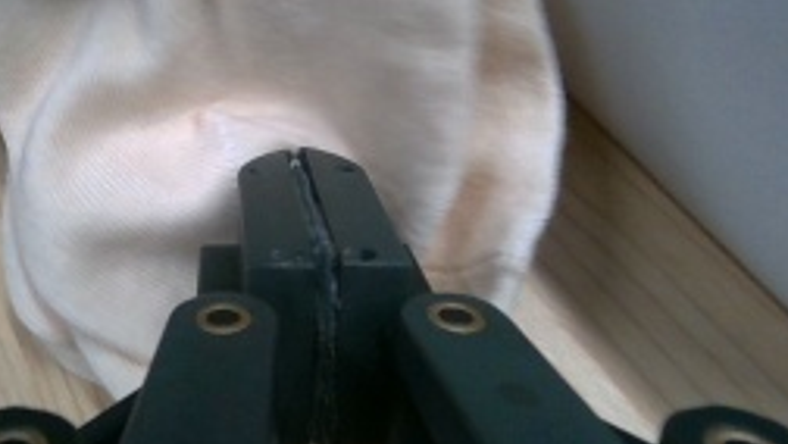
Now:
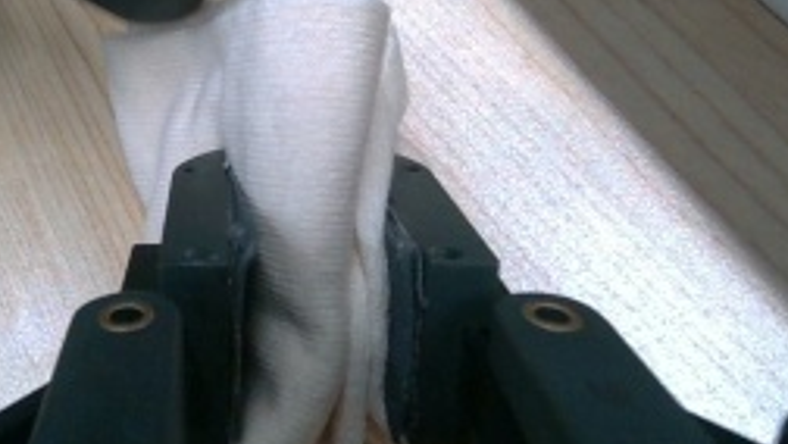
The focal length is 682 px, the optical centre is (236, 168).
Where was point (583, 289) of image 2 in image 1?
hidden
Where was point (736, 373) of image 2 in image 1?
hidden
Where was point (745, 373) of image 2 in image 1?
hidden
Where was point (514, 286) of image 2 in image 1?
hidden
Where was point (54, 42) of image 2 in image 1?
out of view
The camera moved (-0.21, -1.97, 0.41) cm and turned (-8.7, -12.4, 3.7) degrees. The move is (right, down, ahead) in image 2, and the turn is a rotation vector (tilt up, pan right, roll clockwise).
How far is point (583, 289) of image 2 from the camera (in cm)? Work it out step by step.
Same point in image 1: hidden, so can't triangulate
Depth by eye ≈ 10.5 cm
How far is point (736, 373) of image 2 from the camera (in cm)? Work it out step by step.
Same point in image 1: hidden, so can't triangulate
Depth by eye ≈ 9.6 cm
